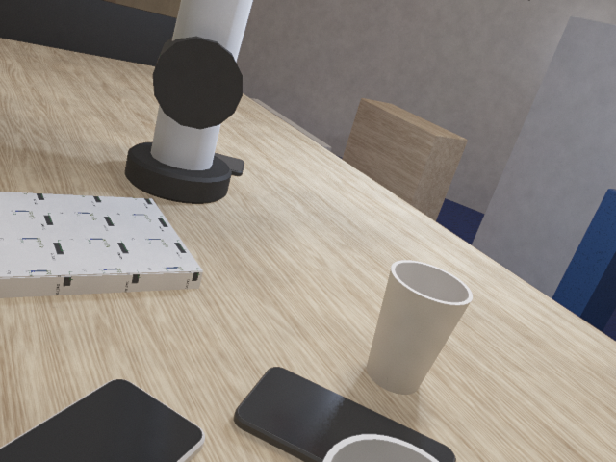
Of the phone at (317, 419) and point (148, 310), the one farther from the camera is point (148, 310).
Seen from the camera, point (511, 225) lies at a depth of 243.9 centimeters.
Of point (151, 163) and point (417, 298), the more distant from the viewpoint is point (151, 163).
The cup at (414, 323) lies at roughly 41.2 centimeters from the camera.
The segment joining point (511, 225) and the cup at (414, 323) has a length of 218.8 centimeters.
